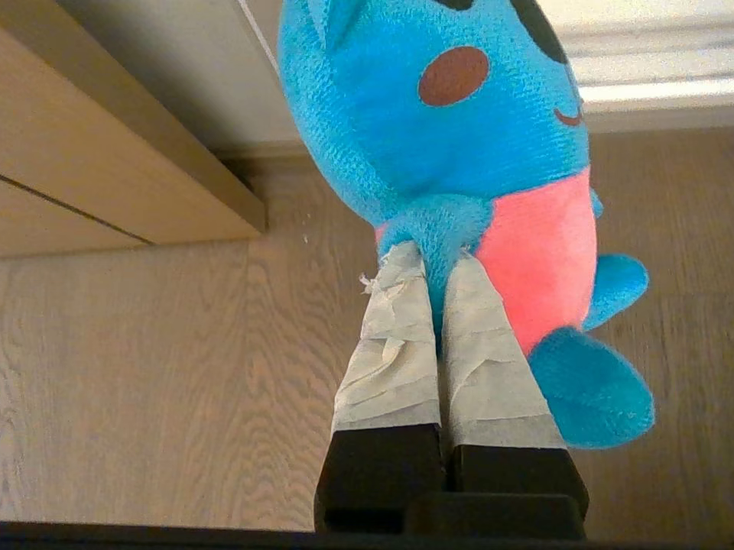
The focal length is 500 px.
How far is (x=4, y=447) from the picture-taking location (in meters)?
0.658

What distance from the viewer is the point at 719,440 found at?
0.558 metres

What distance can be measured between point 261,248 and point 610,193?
457 mm

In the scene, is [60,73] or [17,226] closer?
[60,73]

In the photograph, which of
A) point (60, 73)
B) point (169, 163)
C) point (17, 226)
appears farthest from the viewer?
point (17, 226)

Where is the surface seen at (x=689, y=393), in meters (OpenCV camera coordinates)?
(0.384, 0.142, 0.571)

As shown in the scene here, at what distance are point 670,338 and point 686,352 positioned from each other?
24 mm

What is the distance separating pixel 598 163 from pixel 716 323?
0.796 feet

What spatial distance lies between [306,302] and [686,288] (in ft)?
1.550

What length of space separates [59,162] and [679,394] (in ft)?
2.241

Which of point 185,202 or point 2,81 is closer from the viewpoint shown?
point 2,81

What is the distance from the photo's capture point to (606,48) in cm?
58.8

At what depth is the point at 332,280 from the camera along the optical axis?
0.641 meters

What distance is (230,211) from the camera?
0.547 metres

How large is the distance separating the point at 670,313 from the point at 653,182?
0.168 meters

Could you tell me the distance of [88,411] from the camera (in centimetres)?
64.7

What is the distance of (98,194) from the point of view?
47.5cm

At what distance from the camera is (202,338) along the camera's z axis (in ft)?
2.110

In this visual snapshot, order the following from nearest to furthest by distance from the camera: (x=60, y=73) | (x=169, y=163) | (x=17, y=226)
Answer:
(x=60, y=73), (x=169, y=163), (x=17, y=226)

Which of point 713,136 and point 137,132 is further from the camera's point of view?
point 713,136

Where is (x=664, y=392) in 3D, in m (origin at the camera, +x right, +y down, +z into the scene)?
(0.355, 0.140, 0.573)

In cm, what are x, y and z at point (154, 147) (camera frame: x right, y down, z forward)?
(-16.4, -9.8, 38.8)

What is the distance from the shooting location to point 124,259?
0.675 metres
